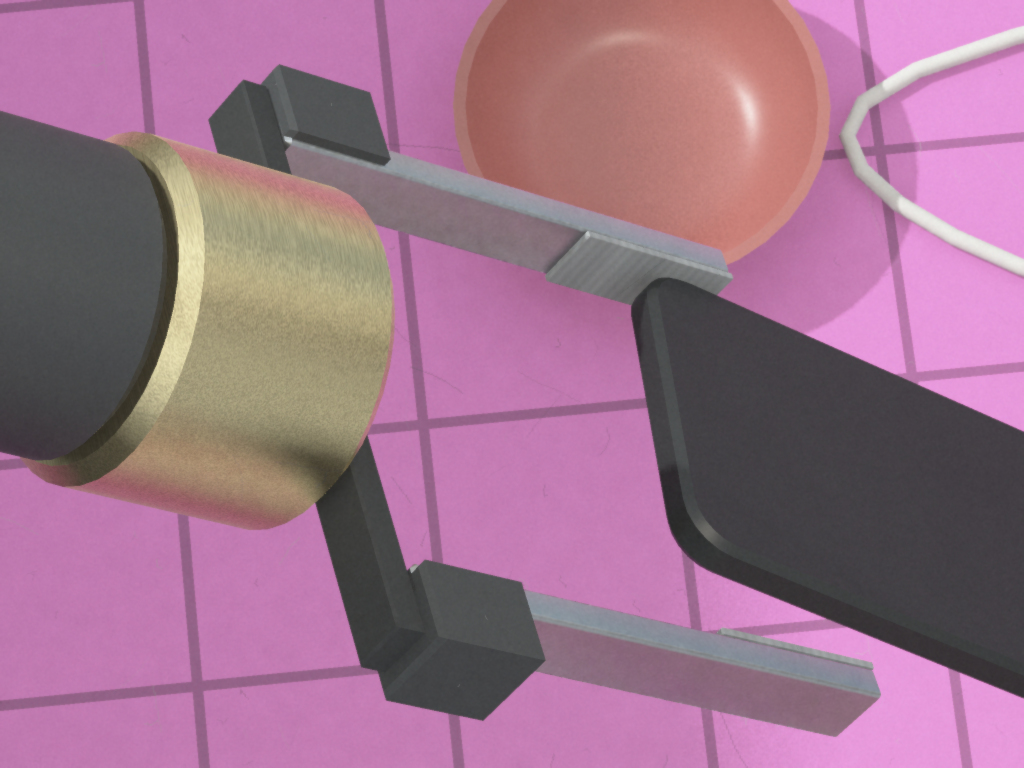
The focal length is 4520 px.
(1) What distance is pixel (783,589) from the camera at? Roughly is fine.
Solution: about 0.81 m
(2) Which would the camera see as farther away: pixel (697,172) or pixel (381,169)?
Solution: pixel (697,172)
(3) How far into the scene is the bowl at (649,111), counting from the camera? Roughly is fine.
Solution: about 1.10 m
(4) How far away does pixel (805,124) sit from the point where this was shot? Roughly is fine.
Solution: about 1.09 m
(5) what depth is pixel (225,296) at
Roughly is fine.
Solution: about 0.72 m
(6) Can you estimate how far pixel (783,589) is from the bowl at (649,111)? Roughly is fine.
Solution: about 0.31 m
(7) Report the depth value at pixel (747,305). Roughly is fine.
Solution: about 1.09 m
(8) Quick sanity check: pixel (39,270) more than 0.91 m out from the camera? Return a boolean.
Solution: false
